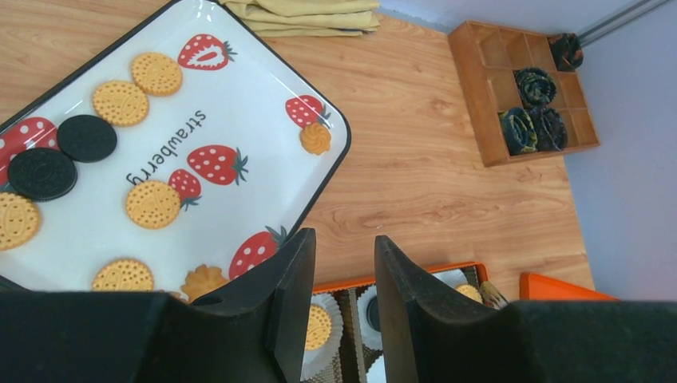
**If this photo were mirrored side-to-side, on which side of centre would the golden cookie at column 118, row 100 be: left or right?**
Right.

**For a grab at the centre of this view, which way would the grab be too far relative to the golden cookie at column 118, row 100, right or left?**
Right.

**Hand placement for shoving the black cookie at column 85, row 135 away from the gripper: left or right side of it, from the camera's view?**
Right.

